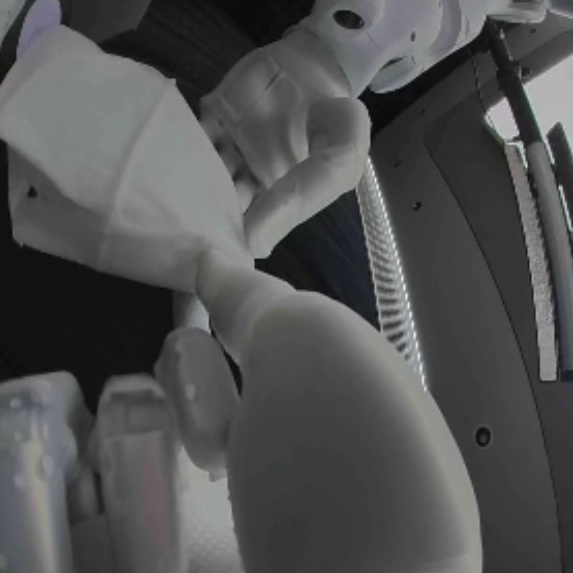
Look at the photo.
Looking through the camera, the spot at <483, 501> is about 95.8 centimeters away.
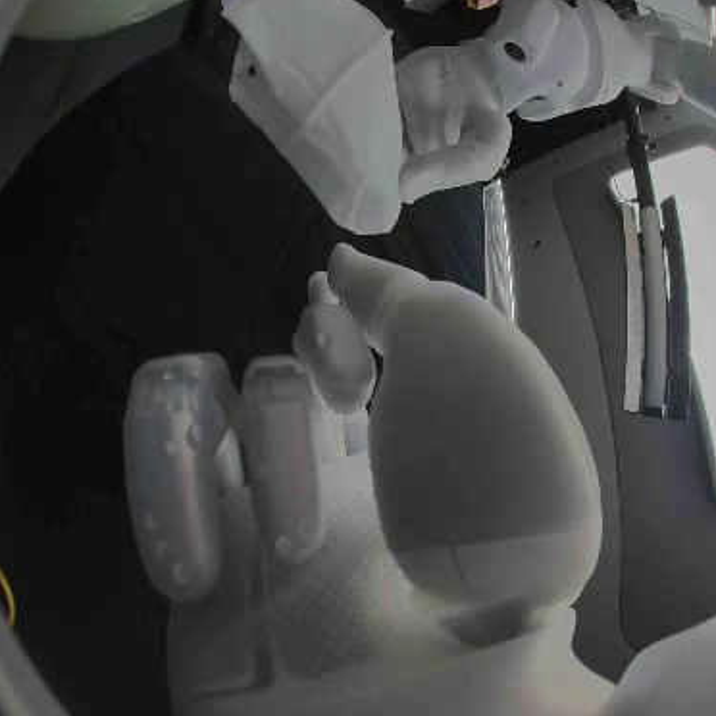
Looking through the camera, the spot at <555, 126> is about 166.8 centimeters away.
